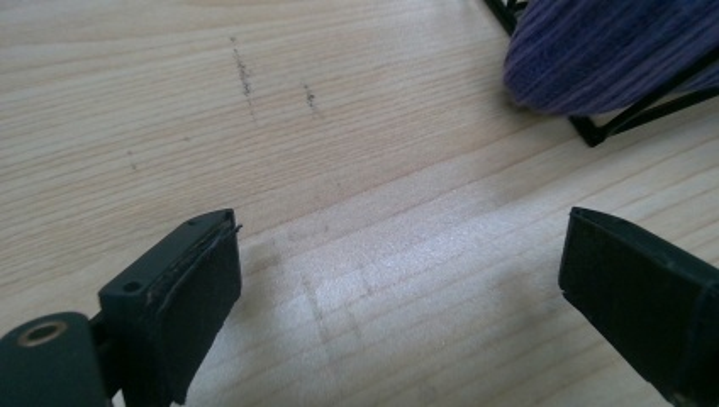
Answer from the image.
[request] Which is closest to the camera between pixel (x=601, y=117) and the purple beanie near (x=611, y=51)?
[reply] purple beanie near (x=611, y=51)
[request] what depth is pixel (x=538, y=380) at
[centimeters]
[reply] 10.1
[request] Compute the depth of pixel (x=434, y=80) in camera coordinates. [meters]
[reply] 0.138
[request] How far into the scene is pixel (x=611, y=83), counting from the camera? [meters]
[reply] 0.103
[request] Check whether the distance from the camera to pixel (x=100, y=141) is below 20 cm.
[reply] Yes
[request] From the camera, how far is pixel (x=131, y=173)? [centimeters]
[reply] 12.3
